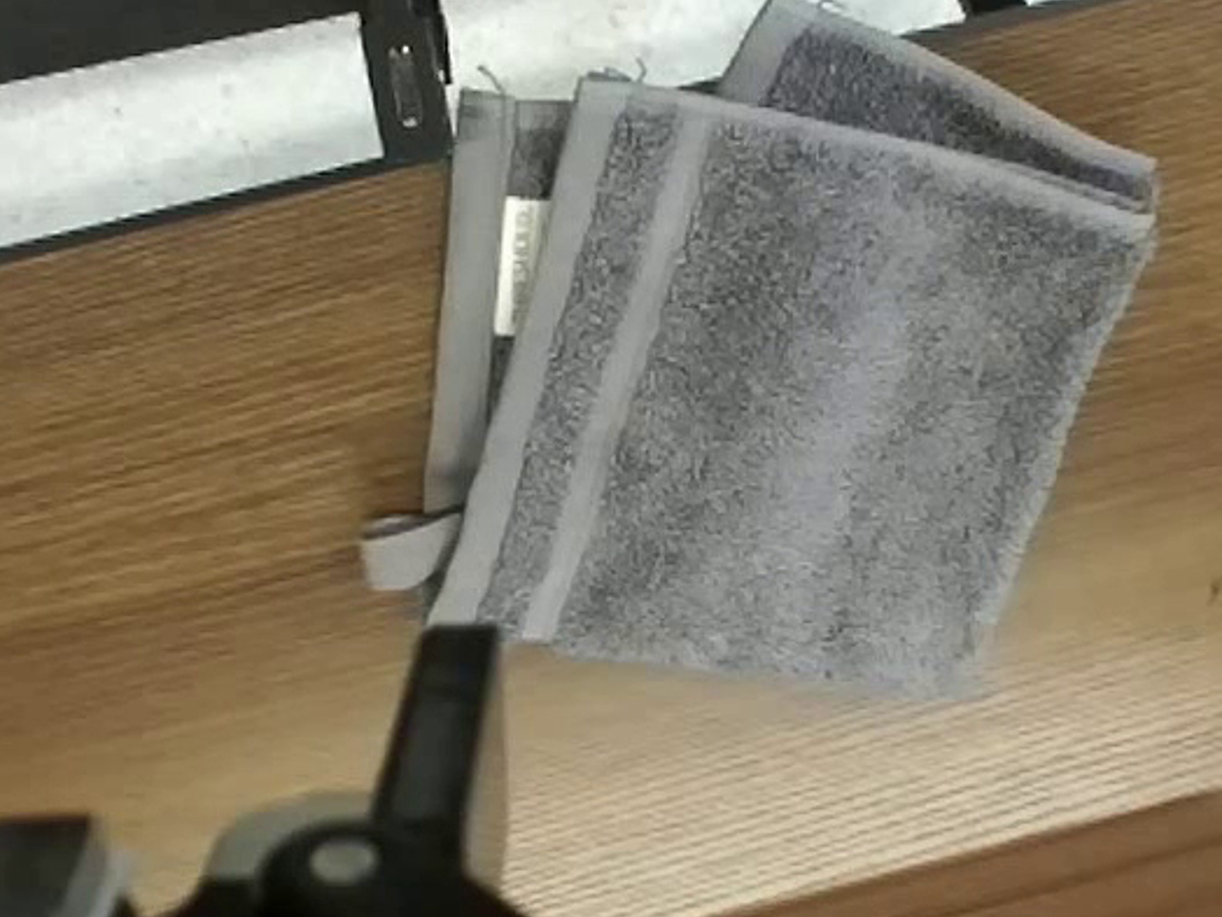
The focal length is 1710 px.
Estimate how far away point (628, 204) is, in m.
0.442
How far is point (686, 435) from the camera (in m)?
0.461
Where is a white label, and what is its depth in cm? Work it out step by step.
Location: (523, 222)
Opposite edges: (508, 335), (528, 199)
Size in the image = sqrt((528 - 508)^2 + (335 - 199)^2) = 137 px
True size: about 3.6 cm
Depth = focal length * true size / size in the image = 1710 * 3.6 / 137 = 44.9 cm
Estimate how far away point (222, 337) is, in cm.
46.9
